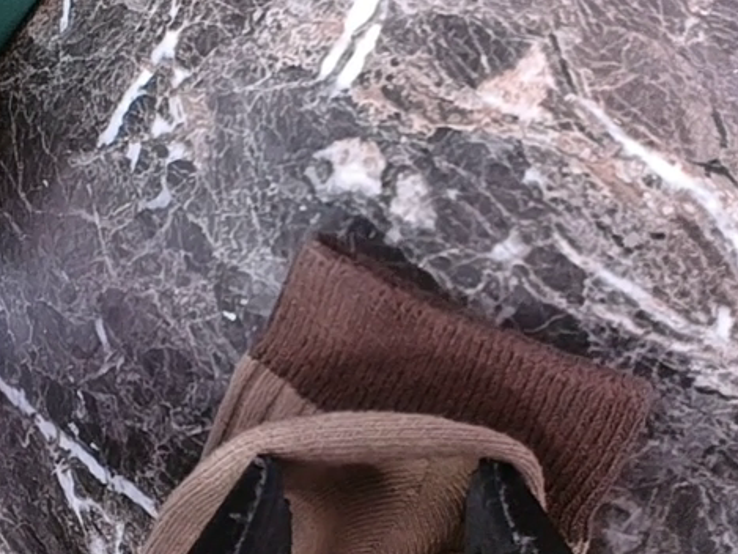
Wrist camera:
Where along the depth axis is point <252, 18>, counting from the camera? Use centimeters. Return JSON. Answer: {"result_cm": 11.5}
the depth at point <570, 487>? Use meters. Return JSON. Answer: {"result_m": 0.081}
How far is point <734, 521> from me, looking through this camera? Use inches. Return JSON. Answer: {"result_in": 2.9}
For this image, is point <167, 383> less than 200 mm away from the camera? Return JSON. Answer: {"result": true}
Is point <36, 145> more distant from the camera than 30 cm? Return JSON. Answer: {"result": false}
